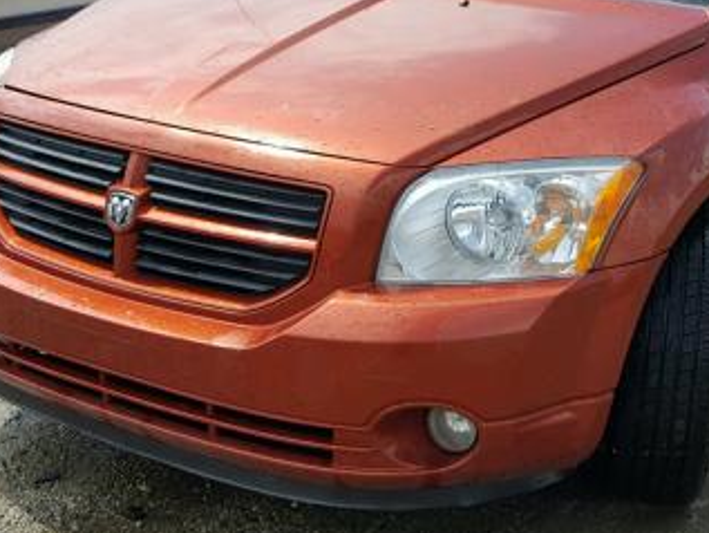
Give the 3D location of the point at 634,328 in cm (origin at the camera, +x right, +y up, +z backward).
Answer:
(58, -13, -285)

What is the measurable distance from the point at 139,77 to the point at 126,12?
56 cm

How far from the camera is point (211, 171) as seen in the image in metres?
2.82

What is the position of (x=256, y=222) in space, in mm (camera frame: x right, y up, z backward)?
(-195, 88, -2784)

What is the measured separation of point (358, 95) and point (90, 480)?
49.5 inches

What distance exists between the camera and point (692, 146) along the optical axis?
2.93 metres

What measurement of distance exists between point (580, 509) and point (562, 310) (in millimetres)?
847

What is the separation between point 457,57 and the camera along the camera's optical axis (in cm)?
306

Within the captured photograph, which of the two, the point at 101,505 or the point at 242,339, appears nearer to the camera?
the point at 242,339

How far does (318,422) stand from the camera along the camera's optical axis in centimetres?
273

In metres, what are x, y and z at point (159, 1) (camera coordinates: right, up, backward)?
(-0.51, 0.70, -3.66)

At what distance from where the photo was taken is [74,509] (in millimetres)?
3379

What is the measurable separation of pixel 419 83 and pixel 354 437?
760mm

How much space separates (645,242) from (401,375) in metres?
0.58

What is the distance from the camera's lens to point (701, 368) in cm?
297

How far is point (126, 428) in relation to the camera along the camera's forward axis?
298 cm

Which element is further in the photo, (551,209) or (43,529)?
(43,529)

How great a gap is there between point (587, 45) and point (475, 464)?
99 cm

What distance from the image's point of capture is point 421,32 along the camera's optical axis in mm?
3218

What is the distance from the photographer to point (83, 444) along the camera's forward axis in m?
3.69
